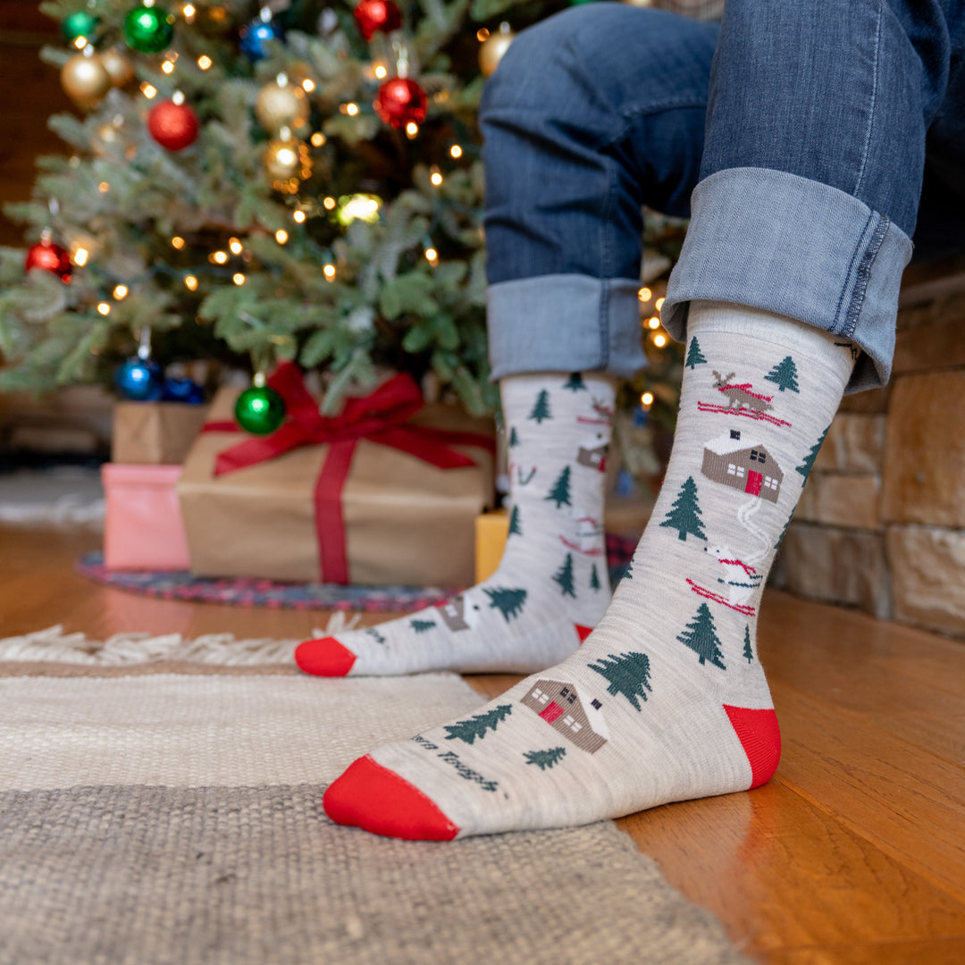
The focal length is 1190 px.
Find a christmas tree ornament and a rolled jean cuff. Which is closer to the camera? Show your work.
Christmas tree ornament: pixel (85, 79), depth ≈ 135.7 cm
Rolled jean cuff: pixel (794, 261), depth ≈ 73.3 cm
Depths: 73.3 < 135.7
Closer to the camera: rolled jean cuff
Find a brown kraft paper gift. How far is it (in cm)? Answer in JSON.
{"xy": [374, 507], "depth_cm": 123.8}
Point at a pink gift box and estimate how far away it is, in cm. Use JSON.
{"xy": [143, 518], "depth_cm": 134.0}
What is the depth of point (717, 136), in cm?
75.8
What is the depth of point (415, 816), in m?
0.69
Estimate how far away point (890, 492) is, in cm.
118.9
